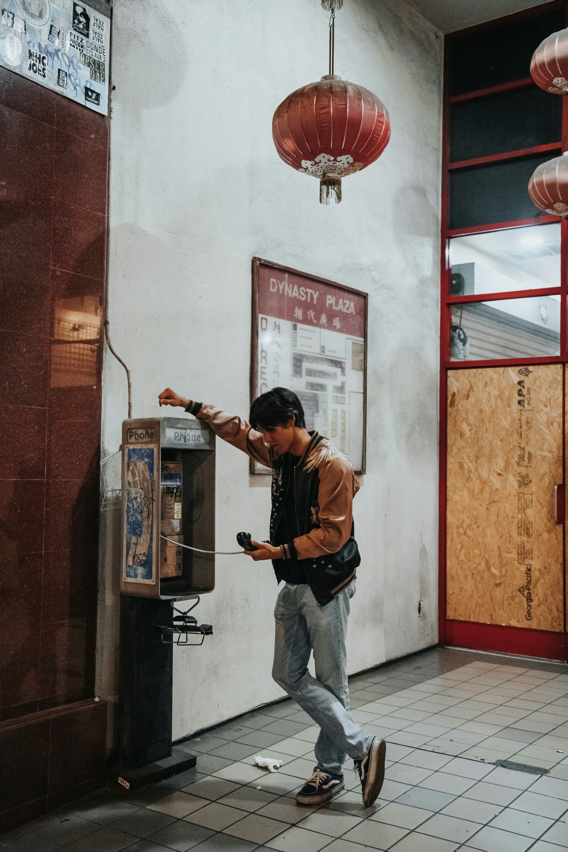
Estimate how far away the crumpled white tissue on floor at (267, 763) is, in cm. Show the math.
Endpoints: (254, 758), (283, 763)
Physical size ≈ 14.7 cm
Apparent size = √((283 − 254)² + (763 − 758)²) = 29 px
Focal length ≈ 750 px
Depth = focal length × physical size ÷ apparent size = 750 × 14.7 ÷ 29 = 380.2 cm
